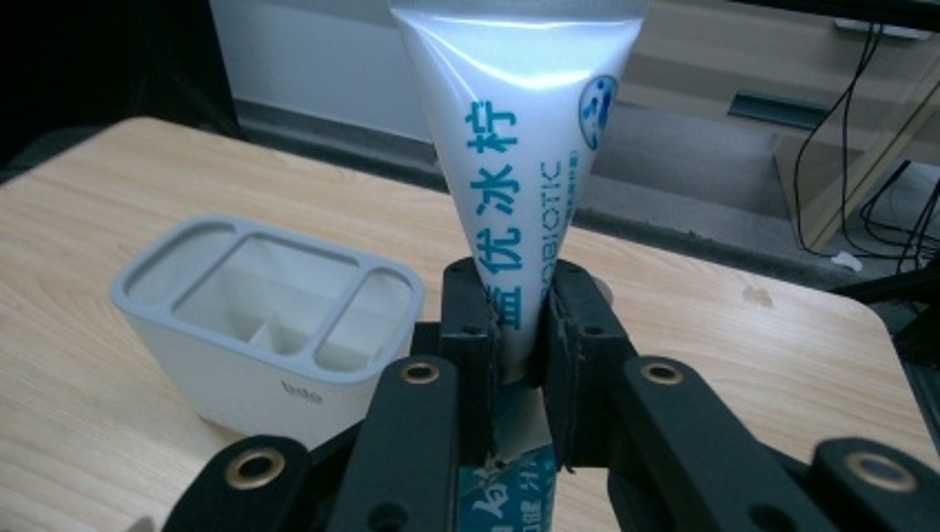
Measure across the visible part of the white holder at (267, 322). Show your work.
Real size ≈ 12.0 cm
Opposite edges: (230, 426), (284, 232)
Size in the image = √((284 − 230)² + (426 − 232)²) = 201 px
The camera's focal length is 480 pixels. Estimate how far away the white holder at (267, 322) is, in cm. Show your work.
Depth = focal length × real size / size in the image = 480 × 12.0 / 201 = 28.7 cm
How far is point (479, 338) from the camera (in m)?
0.076
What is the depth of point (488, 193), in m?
0.078
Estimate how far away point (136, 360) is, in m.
0.333
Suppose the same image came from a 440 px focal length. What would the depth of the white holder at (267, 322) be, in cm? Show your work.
Depth = focal length × real size / size in the image = 440 × 12.0 / 201 = 26.3 cm
